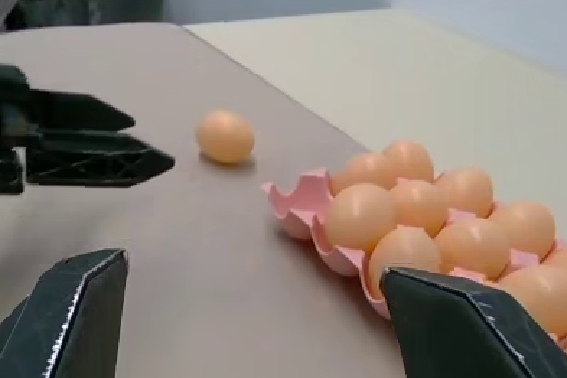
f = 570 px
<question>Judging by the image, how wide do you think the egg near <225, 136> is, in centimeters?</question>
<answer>4.5 cm</answer>
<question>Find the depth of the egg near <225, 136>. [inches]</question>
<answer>17.1 in</answer>
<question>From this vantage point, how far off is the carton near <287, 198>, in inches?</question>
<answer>15.3 in</answer>
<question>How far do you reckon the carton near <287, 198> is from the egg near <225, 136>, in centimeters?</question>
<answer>8.1 cm</answer>
